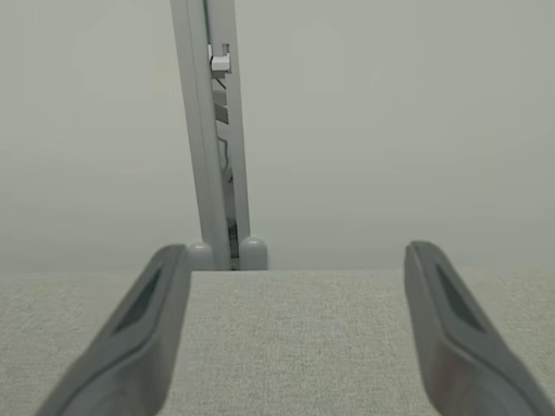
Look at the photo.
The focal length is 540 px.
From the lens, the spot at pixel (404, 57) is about 63.3 centimeters away.
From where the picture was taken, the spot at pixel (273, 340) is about 34.6 centimeters away.
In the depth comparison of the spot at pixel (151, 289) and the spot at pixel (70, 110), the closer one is the spot at pixel (151, 289).
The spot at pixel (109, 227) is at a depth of 74.2 centimeters.
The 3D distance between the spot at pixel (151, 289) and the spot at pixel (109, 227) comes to 68.1 centimeters.
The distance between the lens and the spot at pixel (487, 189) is 69.5 centimeters.
